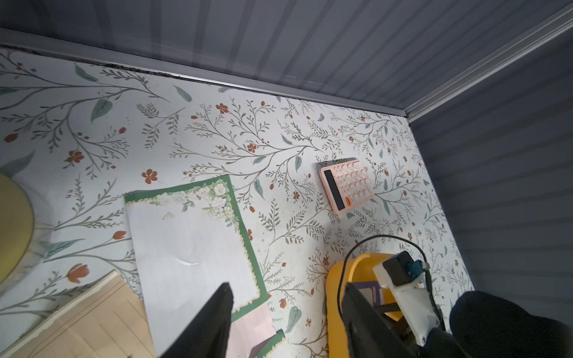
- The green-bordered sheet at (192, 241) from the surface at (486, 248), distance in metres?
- The distance from the green-bordered sheet at (192, 241) to the surface at (486, 248) is 0.779 meters.
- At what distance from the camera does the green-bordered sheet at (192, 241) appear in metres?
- The depth of the green-bordered sheet at (192, 241) is 0.246 meters.
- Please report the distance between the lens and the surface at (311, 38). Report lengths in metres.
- The distance between the lens and the surface at (311, 38) is 0.354 meters.
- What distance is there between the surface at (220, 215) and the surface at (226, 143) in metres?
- A string stretched from the surface at (220, 215) to the surface at (226, 143) would measure 0.104 meters.
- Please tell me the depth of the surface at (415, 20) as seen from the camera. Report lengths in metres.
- The z-distance from the camera to the surface at (415, 20) is 0.369 meters.
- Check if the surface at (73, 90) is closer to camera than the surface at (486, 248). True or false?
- True.
